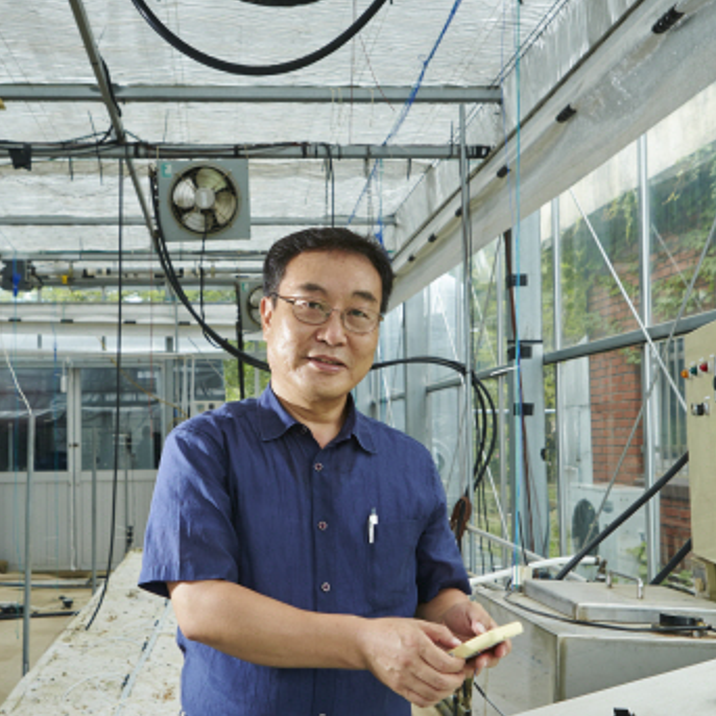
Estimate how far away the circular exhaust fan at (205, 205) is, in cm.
313.5
